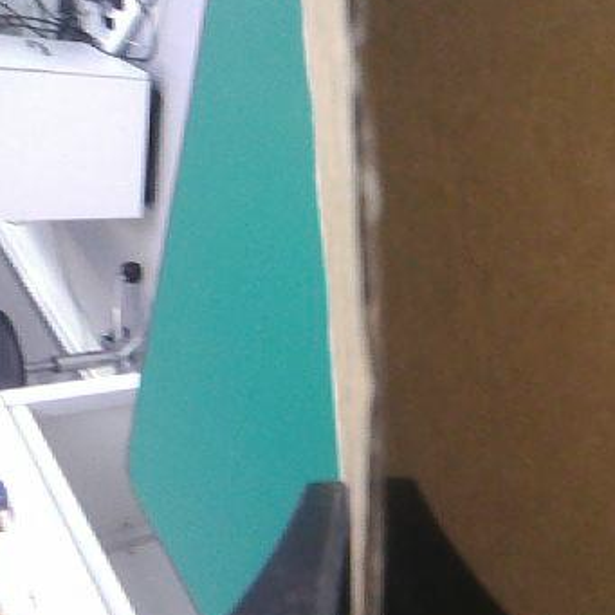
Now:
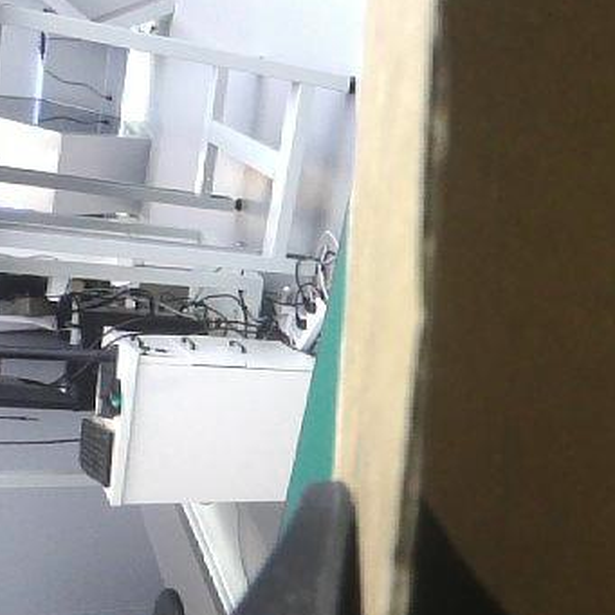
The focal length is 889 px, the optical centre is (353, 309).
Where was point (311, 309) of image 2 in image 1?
[118, 6]
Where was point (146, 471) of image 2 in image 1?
out of view
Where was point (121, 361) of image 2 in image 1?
out of view
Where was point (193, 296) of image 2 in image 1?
out of view
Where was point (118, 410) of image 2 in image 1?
out of view
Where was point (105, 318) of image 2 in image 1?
out of view
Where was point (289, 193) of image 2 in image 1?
out of view
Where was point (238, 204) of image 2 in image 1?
out of view
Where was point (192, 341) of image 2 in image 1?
out of view
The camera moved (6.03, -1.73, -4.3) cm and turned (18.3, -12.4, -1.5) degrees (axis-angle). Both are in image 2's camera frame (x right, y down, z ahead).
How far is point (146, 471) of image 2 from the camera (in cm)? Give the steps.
Match in image 1: out of view, so can't triangulate
Estimated depth ≈ 230.9 cm
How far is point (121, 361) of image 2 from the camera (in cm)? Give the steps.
Match in image 1: out of view, so can't triangulate
Estimated depth ≈ 235.0 cm
